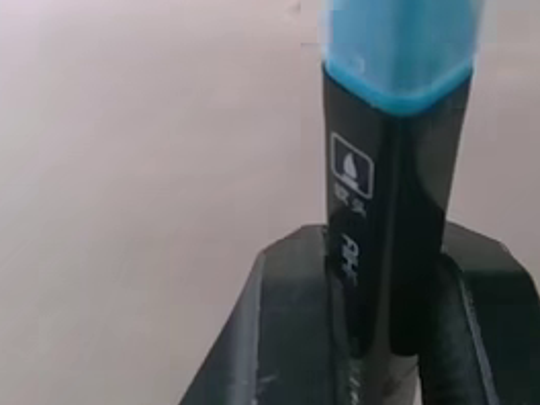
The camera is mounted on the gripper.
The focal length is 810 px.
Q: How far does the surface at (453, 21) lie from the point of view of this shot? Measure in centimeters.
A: 6.5 centimeters
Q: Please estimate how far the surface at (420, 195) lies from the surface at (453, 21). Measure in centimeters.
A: 1.6 centimeters
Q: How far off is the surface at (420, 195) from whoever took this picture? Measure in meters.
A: 0.072 meters
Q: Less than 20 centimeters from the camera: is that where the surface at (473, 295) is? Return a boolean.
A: true
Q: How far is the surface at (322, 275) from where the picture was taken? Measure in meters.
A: 0.079 meters
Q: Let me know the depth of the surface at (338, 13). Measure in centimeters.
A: 6.7 centimeters
